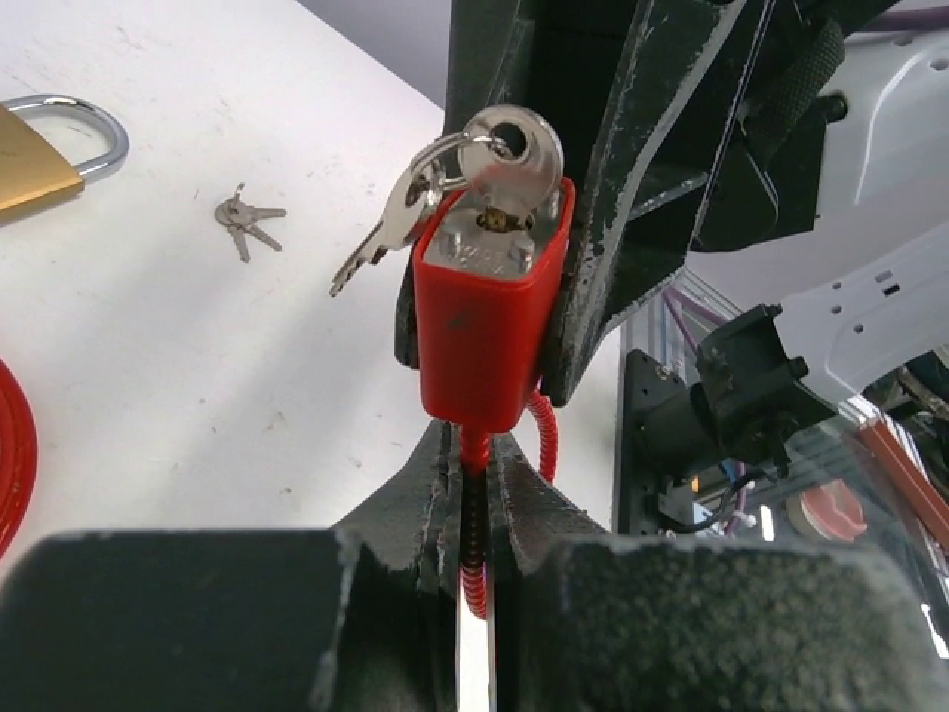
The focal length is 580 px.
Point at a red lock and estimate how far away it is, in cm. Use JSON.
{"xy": [485, 285], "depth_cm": 7.8}
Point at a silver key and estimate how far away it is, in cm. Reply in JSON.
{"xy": [412, 200], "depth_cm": 8.6}
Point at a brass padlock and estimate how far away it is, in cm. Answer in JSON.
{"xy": [37, 178], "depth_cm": 29.0}
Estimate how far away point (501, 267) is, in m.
0.08
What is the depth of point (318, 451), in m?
0.32
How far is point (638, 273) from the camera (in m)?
0.14
